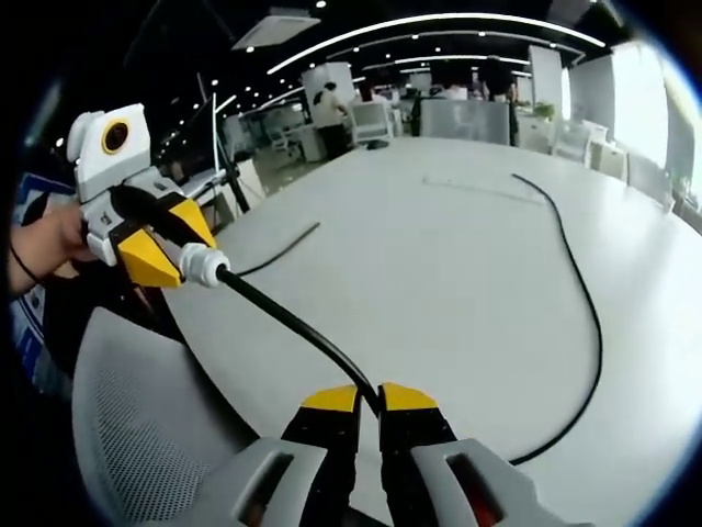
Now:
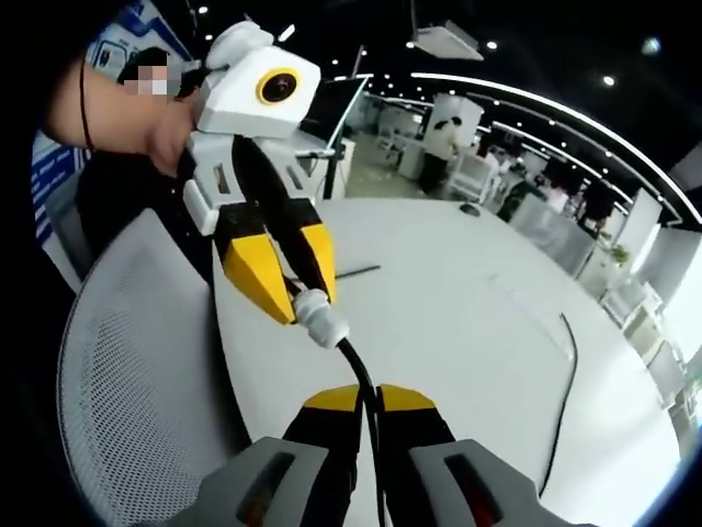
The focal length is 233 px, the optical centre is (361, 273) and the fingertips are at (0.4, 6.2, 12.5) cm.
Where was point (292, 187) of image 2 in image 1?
[158, 192]
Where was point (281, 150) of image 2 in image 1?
[146, 177]
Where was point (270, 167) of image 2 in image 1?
[138, 190]
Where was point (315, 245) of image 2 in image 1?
[182, 214]
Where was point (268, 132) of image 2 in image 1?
[129, 171]
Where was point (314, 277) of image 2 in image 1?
[189, 237]
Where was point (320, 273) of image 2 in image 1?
[193, 231]
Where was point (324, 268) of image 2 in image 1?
[195, 226]
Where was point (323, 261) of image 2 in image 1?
[193, 222]
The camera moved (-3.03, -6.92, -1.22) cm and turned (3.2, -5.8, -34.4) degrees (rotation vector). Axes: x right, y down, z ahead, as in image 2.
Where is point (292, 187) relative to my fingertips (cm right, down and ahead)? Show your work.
In image 1: (158, 192)
Lens distortion: too large to triangulate
Depth by eye ≈ 14.5 cm
Right of the camera ≈ -4.7 cm
Down from the camera ≈ -5.8 cm
From the fingertips = (right, down, depth) - fingertips = (-4.7, -5.8, 14.5) - (0.4, 6.2, 12.5) = (-5.1, -12.0, 2.0) cm
Would the fingertips close on that exact spot? no
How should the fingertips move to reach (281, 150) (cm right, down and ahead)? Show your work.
In image 1: (146, 177)
Lens distortion: too large to triangulate
Depth by eye ≈ 15.4 cm
Right of the camera ≈ -6.2 cm
Down from the camera ≈ -9.5 cm
From the fingertips = (right, down, depth) - fingertips = (-6.2, -9.5, 15.4) - (0.4, 6.2, 12.5) = (-6.6, -15.7, 2.9) cm
Would the fingertips close on that exact spot? no
